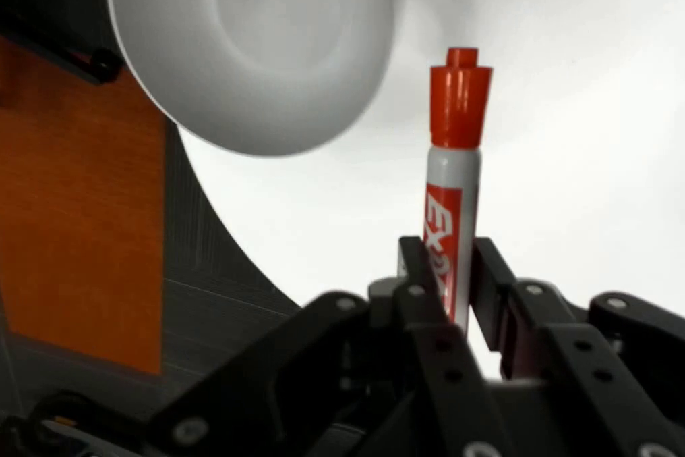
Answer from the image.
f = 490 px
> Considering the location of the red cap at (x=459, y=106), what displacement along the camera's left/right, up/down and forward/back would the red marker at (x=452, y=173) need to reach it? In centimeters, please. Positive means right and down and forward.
+0.1, -1.9, -0.5
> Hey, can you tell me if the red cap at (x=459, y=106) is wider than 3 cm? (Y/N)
N
